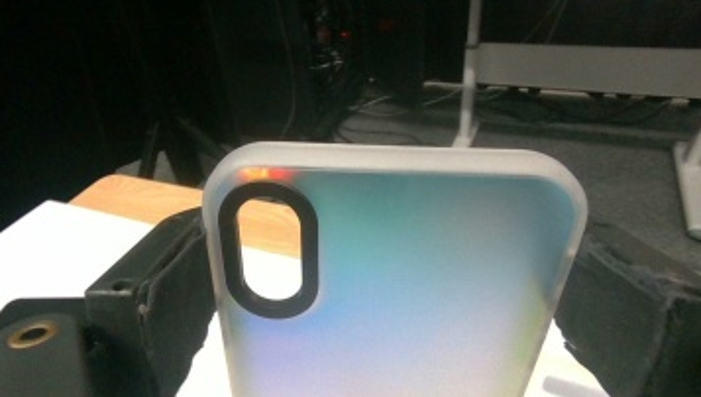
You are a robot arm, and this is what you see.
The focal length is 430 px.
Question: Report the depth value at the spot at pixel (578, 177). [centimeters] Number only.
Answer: 152.4

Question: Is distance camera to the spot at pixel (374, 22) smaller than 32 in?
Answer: no

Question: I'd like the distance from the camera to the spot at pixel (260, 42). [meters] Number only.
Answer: 1.354

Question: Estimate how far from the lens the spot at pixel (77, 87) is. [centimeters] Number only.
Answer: 124.8

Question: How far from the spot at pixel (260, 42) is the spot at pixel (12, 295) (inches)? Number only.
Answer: 43.5

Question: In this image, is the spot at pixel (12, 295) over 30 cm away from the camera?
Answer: yes

